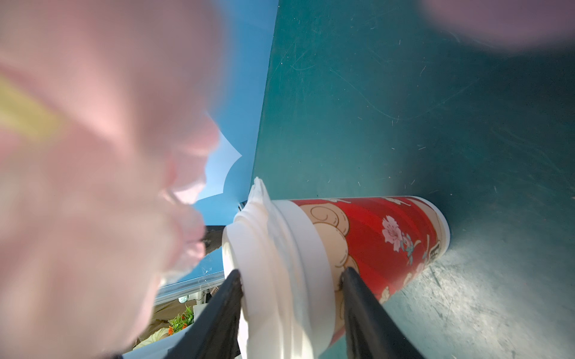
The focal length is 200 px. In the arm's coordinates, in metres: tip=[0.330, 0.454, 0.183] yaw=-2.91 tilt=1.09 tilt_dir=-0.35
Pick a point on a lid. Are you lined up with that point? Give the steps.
Lid: pixel (279, 264)
Spot straight below the gripper: (287, 288)
Offset right in the image: about 0.006 m, ignoring height (the point only appears left of the landing spot because of the viewpoint)
Offset up in the image: about 0.014 m
Image right, in the arm's axes = (cos(yaw), sin(yaw)) = (cos(-2.91), sin(-2.91)) = (-0.973, -0.230)
Image up, in the arm's axes = (-sin(yaw), cos(yaw)) = (0.230, -0.973)
Move = offset right * image right + offset up * image up = 0.006 * (-0.973, -0.230) + 0.014 * (0.230, -0.973) = (-0.003, -0.015) m
Target = tip + move = (0.330, 0.454) + (-0.003, -0.015) = (0.327, 0.439) m
Distance to move = sqrt((-0.003)^2 + (-0.015)^2) = 0.015 m
Lined up (within 0.02 m)? 0.015 < 0.02, so yes
